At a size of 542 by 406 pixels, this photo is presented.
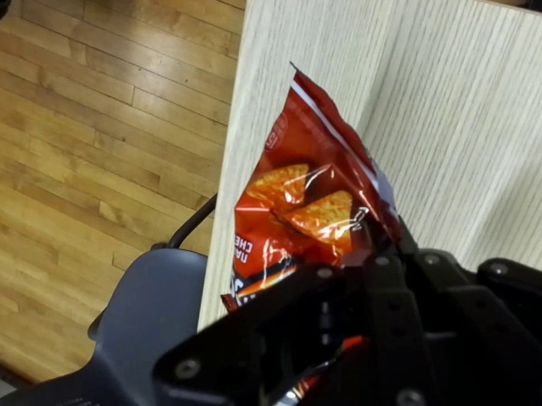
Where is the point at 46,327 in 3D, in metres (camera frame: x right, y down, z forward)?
(-0.982, 0.548, 1.916)

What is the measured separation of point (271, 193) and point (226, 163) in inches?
6.61

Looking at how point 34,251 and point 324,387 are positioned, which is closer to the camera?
point 324,387

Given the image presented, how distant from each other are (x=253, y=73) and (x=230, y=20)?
946 millimetres

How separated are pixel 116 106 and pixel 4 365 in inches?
61.72

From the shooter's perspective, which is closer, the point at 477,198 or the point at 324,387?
the point at 324,387

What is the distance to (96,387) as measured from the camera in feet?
3.194

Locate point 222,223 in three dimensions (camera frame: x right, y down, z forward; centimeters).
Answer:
(-4.0, 1.7, 34.7)

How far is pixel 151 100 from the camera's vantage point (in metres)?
1.322

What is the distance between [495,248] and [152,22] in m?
1.208

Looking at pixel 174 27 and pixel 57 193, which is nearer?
pixel 174 27

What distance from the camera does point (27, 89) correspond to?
1483 mm

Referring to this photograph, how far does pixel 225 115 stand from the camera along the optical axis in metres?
1.251

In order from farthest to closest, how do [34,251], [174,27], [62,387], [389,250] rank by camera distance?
[34,251] > [174,27] > [62,387] > [389,250]

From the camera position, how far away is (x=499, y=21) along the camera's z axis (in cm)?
22.5

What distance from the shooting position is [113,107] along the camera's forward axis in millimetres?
1383

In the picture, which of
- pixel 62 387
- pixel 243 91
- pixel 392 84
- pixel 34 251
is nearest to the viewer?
pixel 392 84

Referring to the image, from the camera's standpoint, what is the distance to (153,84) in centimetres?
130.2

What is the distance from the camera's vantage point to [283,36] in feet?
0.913

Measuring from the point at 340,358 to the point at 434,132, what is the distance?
21.0 centimetres

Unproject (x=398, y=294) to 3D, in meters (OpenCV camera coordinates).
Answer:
(0.032, 0.023, 0.101)

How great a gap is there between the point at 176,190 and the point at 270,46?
1169mm

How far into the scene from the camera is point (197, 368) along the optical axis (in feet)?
0.290
